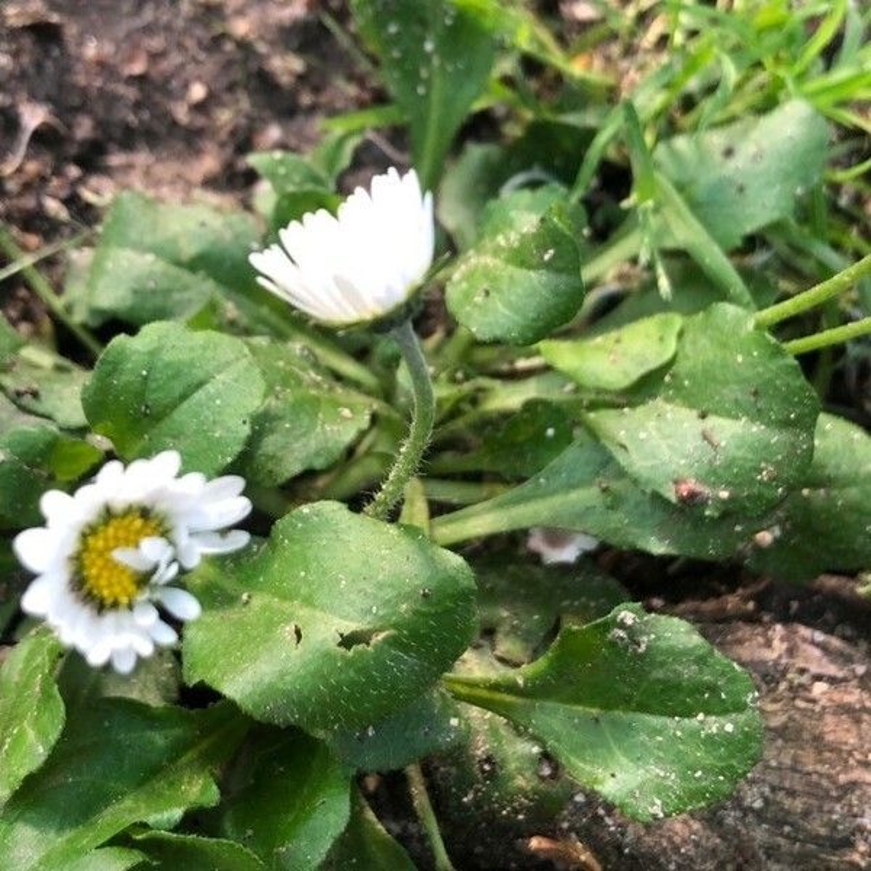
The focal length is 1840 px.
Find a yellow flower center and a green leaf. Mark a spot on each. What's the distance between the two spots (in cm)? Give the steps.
Yellow flower center: at (105, 565), depth ≈ 16.7 cm
Green leaf: at (635, 710), depth ≈ 16.7 cm
Offset across the image ≈ 5.0 cm
Depth offset = 16.7 - 16.7 = 0.0 cm
Distance = sqrt(offset across the image^2 + depth offset^2) = sqrt(5.0^2 + 0.0^2) = 5.0 cm
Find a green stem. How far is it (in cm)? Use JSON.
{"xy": [415, 424], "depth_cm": 17.0}
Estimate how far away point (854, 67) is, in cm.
19.5
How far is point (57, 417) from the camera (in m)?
0.183
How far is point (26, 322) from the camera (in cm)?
20.6
